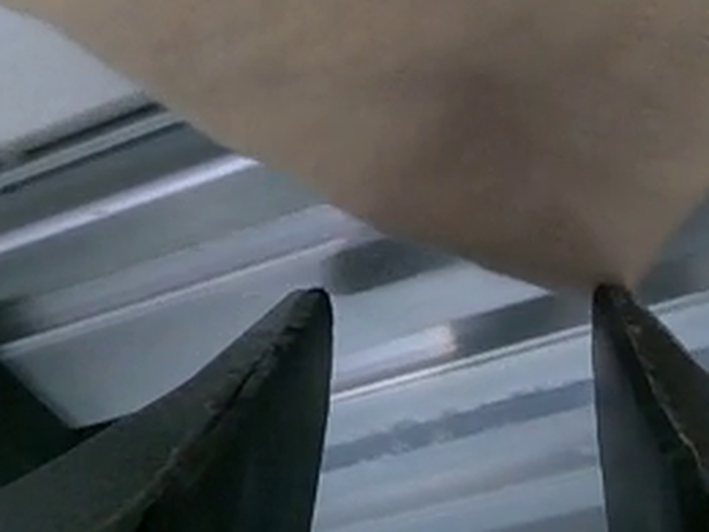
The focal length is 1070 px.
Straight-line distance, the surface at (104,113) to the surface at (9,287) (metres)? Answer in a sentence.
Taking depth into account, the surface at (104,113) and the surface at (9,287) are 0.039 m apart.
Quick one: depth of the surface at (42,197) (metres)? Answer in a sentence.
Along the camera's viewing axis, the surface at (42,197) is 0.159 m out.
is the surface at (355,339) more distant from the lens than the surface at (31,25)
yes
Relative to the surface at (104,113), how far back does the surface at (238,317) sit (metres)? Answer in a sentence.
Seen from the camera, the surface at (238,317) lies further off than the surface at (104,113) by about 0.022 m.
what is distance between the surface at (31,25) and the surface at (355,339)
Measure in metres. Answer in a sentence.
The surface at (31,25) and the surface at (355,339) sit about 0.066 m from each other.
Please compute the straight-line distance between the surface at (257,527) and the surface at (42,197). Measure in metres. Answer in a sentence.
A straight line from the surface at (257,527) to the surface at (42,197) would be 0.073 m long.
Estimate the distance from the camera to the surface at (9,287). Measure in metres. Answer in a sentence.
Along the camera's viewing axis, the surface at (9,287) is 0.172 m out.
